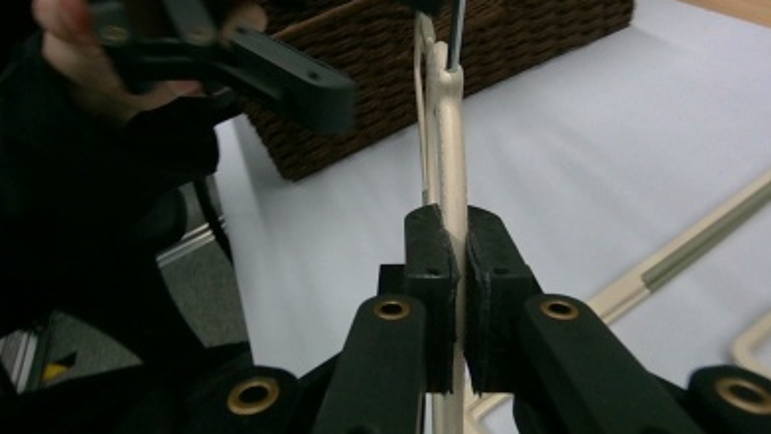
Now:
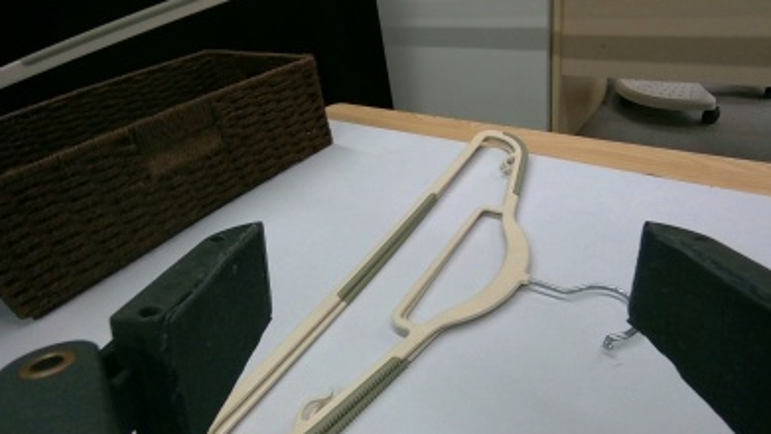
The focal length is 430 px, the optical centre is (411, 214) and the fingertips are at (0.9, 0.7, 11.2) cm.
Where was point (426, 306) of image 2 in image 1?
out of view
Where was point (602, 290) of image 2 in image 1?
out of view
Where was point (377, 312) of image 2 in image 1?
[702, 325]
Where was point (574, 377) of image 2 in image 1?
out of view
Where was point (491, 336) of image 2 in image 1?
out of view
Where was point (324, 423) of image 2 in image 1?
out of view
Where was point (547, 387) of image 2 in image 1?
out of view
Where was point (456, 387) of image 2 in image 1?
out of view
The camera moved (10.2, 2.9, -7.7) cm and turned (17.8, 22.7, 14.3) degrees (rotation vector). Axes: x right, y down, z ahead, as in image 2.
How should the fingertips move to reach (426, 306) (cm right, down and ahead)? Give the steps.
Match in image 1: out of view, so can't triangulate
Depth ≈ 31.8 cm
Right of the camera = (x − centre x) × depth / focal length = (426 − 411) × 31.8 / 430 = 1.1 cm
Down from the camera = (y − centre y) × depth / focal length = (306 − 214) × 31.8 / 430 = 6.8 cm
Offset = (right, down, depth) − fingertips = (1.1, 6.8, 31.8) − (0.9, 0.7, 11.2) = (0.2, 6.1, 20.6) cm
Would the fingertips close on that exact spot? no
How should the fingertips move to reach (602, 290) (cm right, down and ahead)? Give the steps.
Match in image 1: out of view, so can't triangulate
Depth ≈ 30.3 cm
Right of the camera = (x − centre x) × depth / focal length = (602 − 411) × 30.3 / 430 = 13.5 cm
Down from the camera = (y − centre y) × depth / focal length = (290 − 214) × 30.3 / 430 = 5.4 cm
Offset = (right, down, depth) − fingertips = (13.5, 5.4, 30.3) − (0.9, 0.7, 11.2) = (12.6, 4.7, 19.1) cm
Would the fingertips close on that exact spot? no
